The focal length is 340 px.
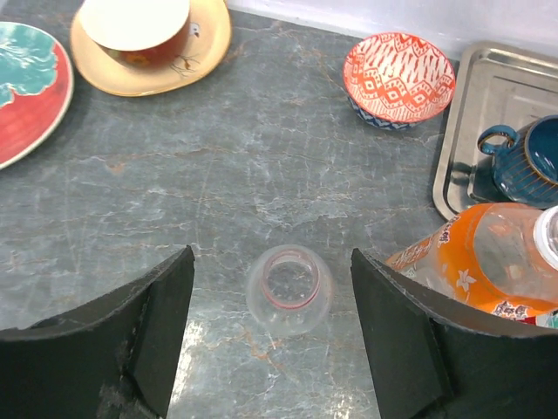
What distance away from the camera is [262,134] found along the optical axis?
397 mm

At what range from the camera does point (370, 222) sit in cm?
36.2

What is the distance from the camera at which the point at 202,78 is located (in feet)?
1.393

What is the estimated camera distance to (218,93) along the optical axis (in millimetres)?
417

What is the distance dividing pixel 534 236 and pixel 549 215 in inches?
0.43

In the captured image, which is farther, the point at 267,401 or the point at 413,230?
the point at 413,230

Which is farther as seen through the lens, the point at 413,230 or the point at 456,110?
the point at 456,110

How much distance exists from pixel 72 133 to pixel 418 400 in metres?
0.442

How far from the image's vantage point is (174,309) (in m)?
0.120

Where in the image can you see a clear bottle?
(289, 290)

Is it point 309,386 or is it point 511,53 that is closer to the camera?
point 309,386

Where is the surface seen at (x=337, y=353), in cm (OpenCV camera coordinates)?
(5.7, 13.4, 31.9)

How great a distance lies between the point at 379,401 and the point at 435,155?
33.7cm

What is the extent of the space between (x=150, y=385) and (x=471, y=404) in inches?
3.21

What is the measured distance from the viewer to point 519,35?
0.417m

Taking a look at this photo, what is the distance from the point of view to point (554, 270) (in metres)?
0.150

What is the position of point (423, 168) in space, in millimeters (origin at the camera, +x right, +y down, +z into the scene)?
(164, -46, 382)

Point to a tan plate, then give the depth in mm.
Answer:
(204, 54), 420 mm

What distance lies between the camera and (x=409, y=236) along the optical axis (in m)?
0.356

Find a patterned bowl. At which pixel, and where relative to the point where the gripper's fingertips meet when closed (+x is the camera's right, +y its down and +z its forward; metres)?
[399, 68], offset (0.147, -0.188, 0.251)
